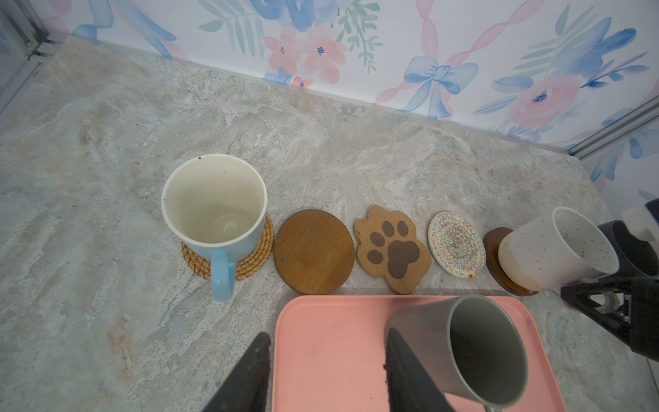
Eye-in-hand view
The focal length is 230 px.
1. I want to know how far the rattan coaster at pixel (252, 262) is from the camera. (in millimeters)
About 284 millimeters
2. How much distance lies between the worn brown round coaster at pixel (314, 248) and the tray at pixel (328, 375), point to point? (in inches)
About 5.3 inches
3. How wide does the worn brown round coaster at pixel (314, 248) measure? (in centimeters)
About 10.8 centimeters
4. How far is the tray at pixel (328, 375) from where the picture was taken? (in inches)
About 10.2 inches
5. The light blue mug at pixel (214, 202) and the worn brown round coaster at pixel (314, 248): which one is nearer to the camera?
The light blue mug
